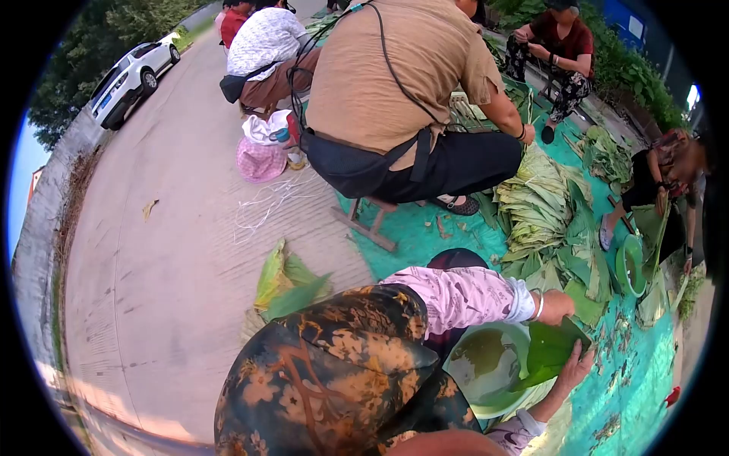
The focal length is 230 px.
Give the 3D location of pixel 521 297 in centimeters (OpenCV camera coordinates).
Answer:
(25.7, 11.6, 30.8)

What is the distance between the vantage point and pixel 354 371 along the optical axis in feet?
0.401

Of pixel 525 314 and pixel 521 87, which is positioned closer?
pixel 525 314

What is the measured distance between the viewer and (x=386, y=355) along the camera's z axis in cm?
14.1

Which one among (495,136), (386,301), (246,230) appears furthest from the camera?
(246,230)

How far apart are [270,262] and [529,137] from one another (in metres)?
1.178

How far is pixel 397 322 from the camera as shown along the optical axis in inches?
8.53

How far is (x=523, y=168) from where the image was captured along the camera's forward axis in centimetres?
78.5

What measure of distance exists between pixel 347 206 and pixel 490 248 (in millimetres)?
613

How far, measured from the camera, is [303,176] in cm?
108.5

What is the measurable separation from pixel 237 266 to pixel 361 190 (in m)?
0.704

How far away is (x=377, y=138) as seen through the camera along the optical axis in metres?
0.439

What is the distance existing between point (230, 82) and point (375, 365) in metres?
1.264

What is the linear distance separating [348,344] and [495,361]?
81.0 cm

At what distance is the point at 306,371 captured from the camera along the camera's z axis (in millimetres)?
116

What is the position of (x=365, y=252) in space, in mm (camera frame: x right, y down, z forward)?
(1, 98, 887)

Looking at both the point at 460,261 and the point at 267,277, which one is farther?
the point at 267,277

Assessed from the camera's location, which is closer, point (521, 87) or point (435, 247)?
point (435, 247)

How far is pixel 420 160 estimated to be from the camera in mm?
484

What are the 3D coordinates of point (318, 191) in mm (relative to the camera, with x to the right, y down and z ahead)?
(-218, -164, 1053)

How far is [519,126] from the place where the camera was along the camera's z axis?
589mm

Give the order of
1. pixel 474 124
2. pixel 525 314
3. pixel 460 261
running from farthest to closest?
pixel 474 124, pixel 460 261, pixel 525 314

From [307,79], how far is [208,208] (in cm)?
98.2
